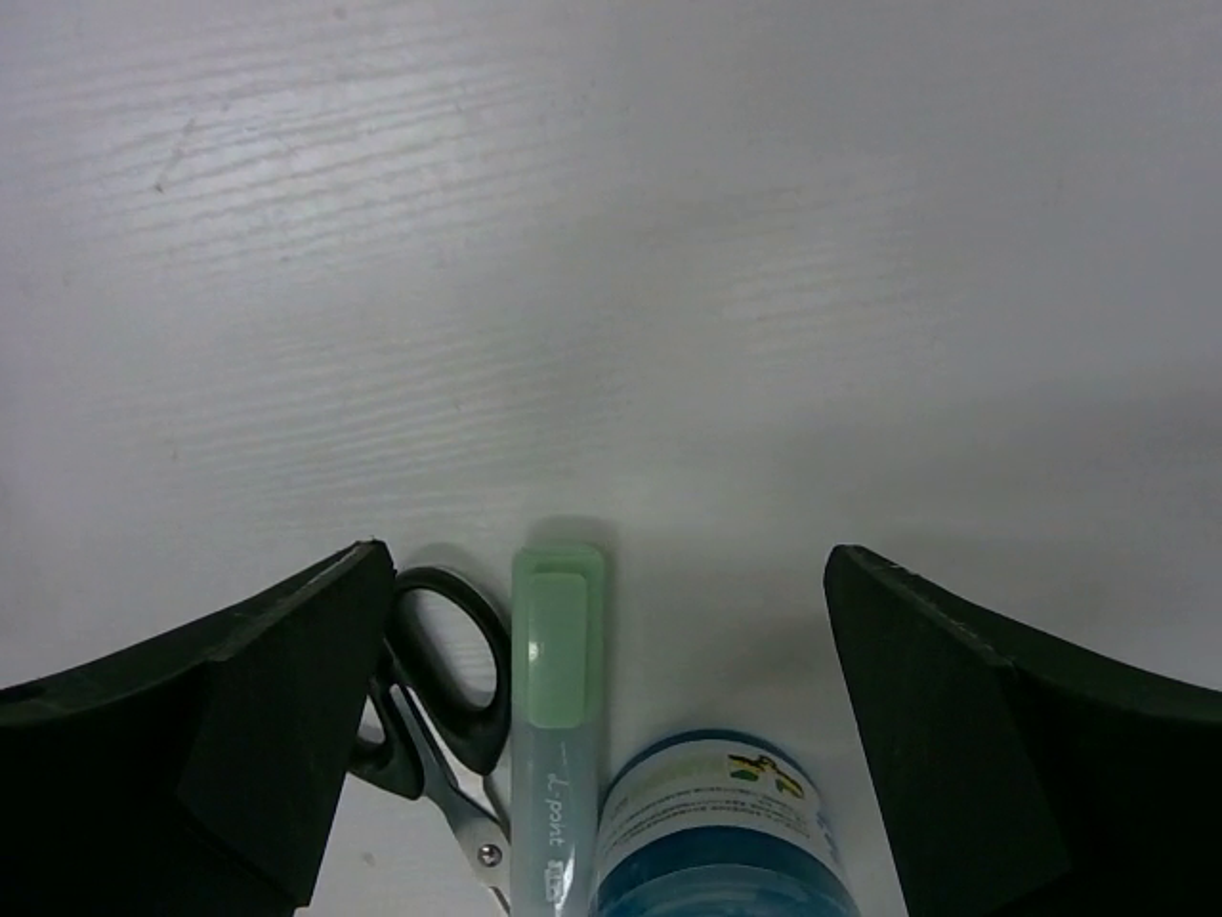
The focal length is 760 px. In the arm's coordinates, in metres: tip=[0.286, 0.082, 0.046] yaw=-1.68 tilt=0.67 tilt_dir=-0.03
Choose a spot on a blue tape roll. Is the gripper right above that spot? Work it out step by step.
Blue tape roll: at (716, 841)
Spot straight below the gripper: (620, 502)
Error right in the picture ≈ 0.023 m
Error up in the picture ≈ -0.064 m
Picture right, in the arm's axes = (cos(yaw), sin(yaw)) = (cos(-1.68), sin(-1.68)) = (-0.109, -0.994)
Picture up, in the arm's axes = (-sin(yaw), cos(yaw)) = (0.994, -0.109)
Move = error right * picture right + error up * picture up = 0.023 * (-0.109, -0.994) + (-0.064) * (0.994, -0.109) = (-0.066, -0.016) m
New position = tip + move = (0.286, 0.082) + (-0.066, -0.016) = (0.220, 0.066) m
Distance to move = sqrt((-0.066)^2 + (-0.016)^2) = 0.068 m
Lined up (within 0.02 m)? 0.068 >= 0.02, so no
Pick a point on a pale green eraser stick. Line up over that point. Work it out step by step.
Pale green eraser stick: at (556, 658)
Spot straight below the gripper: (620, 502)
Error right in the picture ≈ -0.014 m
Error up in the picture ≈ -0.036 m
Picture right, in the arm's axes = (cos(yaw), sin(yaw)) = (cos(-1.68), sin(-1.68)) = (-0.109, -0.994)
Picture up, in the arm's axes = (-sin(yaw), cos(yaw)) = (0.994, -0.109)
Move = error right * picture right + error up * picture up = -0.014 * (-0.109, -0.994) + (-0.036) * (0.994, -0.109) = (-0.034, 0.018) m
New position = tip + move = (0.286, 0.082) + (-0.034, 0.018) = (0.252, 0.100) m
Distance to move = sqrt((-0.034)^2 + 0.018^2) = 0.038 m
Already lined up (within 0.02 m)? 0.038 >= 0.02, so no
